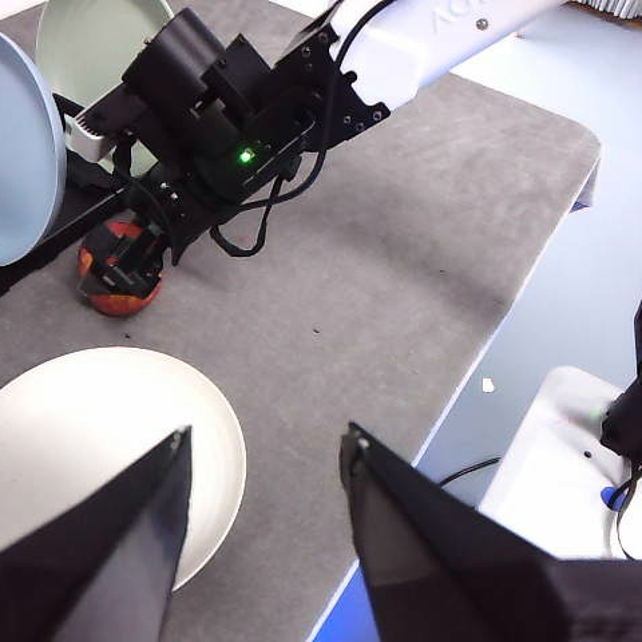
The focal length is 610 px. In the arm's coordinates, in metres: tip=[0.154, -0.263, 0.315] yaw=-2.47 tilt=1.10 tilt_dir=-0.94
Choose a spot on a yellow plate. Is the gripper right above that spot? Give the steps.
Yellow plate: at (83, 455)
Spot straight below the gripper: below the picture
Error right in the picture ≈ -0.118 m
Error up in the picture ≈ 0.172 m
Picture right, in the arm's axes = (cos(yaw), sin(yaw)) = (cos(-2.47), sin(-2.47)) = (-0.783, -0.622)
Picture up, in the arm's axes = (-sin(yaw), cos(yaw)) = (0.622, -0.783)
Move = error right × picture right + error up × picture up = -0.118 × (-0.783, -0.622) + 0.172 × (0.622, -0.783) = (0.199, -0.061) m
New position = tip + move = (0.154, -0.263) + (0.199, -0.061) = (0.353, -0.324) m
Length of the move = √(0.199² + (-0.061)²) = 0.208 m
Lined up (within 0.02 m)? 0.208 ≥ 0.02, so no
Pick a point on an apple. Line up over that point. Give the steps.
Apple: at (114, 305)
Spot straight below the gripper: below the picture
Error right in the picture ≈ -0.114 m
Error up in the picture ≈ 0.302 m
Picture right, in the arm's axes = (cos(yaw), sin(yaw)) = (cos(-2.47), sin(-2.47)) = (-0.783, -0.622)
Picture up, in the arm's axes = (-sin(yaw), cos(yaw)) = (0.622, -0.783)
Move = error right × picture right + error up × picture up = -0.114 × (-0.783, -0.622) + 0.302 × (0.622, -0.783) = (0.277, -0.166) m
New position = tip + move = (0.154, -0.263) + (0.277, -0.166) = (0.431, -0.429) m
Length of the move = √(0.277² + (-0.166)²) = 0.323 m
Lined up already (within 0.02 m)? 0.323 ≥ 0.02, so no
